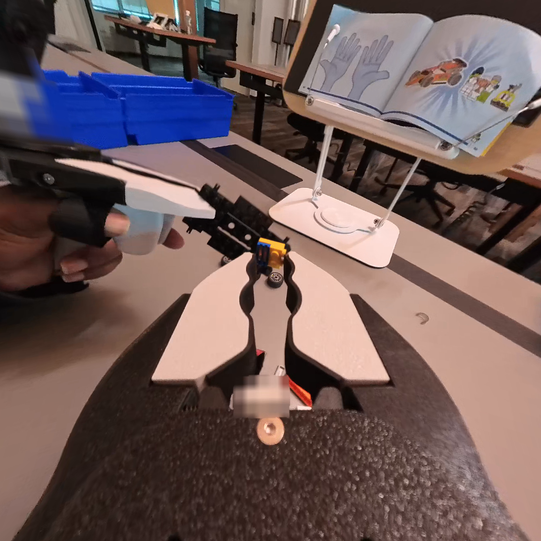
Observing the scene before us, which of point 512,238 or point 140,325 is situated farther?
point 512,238

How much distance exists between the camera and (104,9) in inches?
170.19

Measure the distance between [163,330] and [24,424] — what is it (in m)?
0.197

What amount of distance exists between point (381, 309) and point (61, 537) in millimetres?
321

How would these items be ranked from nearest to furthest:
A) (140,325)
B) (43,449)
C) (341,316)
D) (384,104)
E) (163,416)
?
(163,416)
(341,316)
(43,449)
(140,325)
(384,104)

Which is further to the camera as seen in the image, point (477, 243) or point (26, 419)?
point (477, 243)

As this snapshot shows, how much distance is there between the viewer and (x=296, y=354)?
71 mm

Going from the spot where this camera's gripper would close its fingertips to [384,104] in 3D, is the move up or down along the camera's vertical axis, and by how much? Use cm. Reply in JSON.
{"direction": "up", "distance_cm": 20.3}

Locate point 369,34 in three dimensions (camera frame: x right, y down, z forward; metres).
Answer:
(0.126, -0.300, 0.289)

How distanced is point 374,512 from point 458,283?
43.1 centimetres

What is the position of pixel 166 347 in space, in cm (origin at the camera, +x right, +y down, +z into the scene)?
(-3.3, 2.4, 7.2)

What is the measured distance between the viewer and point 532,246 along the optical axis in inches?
54.93

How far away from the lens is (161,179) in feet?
0.560

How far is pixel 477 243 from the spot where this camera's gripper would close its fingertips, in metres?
2.478

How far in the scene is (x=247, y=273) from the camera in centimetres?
10.8

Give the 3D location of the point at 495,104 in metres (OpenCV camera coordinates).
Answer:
(0.234, -0.172, 0.236)

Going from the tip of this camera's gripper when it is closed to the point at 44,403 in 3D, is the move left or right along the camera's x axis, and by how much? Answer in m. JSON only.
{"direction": "left", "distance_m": 0.179}

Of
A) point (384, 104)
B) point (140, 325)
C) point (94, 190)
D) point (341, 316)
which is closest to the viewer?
point (341, 316)

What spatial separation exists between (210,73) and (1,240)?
4.334 m

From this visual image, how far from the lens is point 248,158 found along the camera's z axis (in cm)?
59.3

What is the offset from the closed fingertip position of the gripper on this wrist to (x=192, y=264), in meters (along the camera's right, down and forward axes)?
(-0.105, 0.000, 0.162)

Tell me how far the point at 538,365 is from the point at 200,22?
712.0 centimetres

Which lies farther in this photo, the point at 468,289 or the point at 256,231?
the point at 468,289

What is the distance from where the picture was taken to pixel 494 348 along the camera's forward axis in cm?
28.4

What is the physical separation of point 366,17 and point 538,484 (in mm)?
522

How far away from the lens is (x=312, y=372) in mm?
68

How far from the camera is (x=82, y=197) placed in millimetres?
138
